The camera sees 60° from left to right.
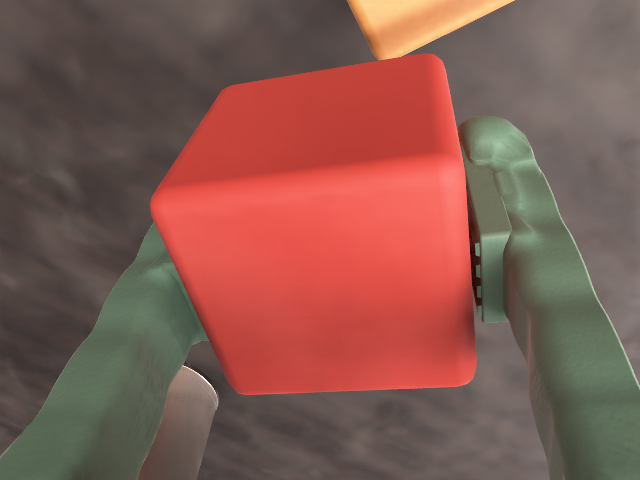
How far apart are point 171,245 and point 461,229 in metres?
0.05

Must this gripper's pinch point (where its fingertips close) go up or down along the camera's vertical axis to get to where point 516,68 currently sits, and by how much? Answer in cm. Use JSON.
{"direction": "up", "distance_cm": 5.6}

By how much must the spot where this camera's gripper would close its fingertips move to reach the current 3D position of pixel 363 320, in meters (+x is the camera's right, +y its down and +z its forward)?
(0.000, 0.026, -0.040)

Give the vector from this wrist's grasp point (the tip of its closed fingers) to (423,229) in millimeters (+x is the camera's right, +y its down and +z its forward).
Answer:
(8, 10, -53)

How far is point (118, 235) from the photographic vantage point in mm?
286

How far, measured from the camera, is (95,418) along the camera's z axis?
0.268 feet

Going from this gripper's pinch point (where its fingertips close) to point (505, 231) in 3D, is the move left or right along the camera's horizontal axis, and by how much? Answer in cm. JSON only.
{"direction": "right", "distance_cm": 2.5}

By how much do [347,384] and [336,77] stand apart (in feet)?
0.20

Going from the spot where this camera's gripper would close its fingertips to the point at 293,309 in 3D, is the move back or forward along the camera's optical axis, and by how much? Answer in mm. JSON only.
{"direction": "back", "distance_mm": 40}

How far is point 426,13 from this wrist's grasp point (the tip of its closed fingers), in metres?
0.06

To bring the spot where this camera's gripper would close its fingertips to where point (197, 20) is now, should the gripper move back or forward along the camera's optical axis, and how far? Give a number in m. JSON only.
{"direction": "forward", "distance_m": 0.080}

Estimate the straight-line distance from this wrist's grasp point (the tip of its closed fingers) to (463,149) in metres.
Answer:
0.03

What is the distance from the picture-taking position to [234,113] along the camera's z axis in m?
0.11

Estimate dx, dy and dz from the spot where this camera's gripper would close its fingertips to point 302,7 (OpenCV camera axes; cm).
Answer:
(-1.4, -7.7, 7.4)

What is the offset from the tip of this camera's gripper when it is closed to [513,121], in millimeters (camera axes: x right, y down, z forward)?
(74, -38, 95)

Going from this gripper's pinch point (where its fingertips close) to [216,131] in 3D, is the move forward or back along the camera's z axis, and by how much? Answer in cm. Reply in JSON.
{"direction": "back", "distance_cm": 3.4}

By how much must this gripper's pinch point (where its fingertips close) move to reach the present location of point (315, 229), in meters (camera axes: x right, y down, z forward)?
(-0.008, 0.010, -0.050)

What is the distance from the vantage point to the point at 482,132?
11.5 cm

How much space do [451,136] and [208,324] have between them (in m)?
0.05

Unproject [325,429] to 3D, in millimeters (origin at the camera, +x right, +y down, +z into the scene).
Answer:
(4, 129, 375)
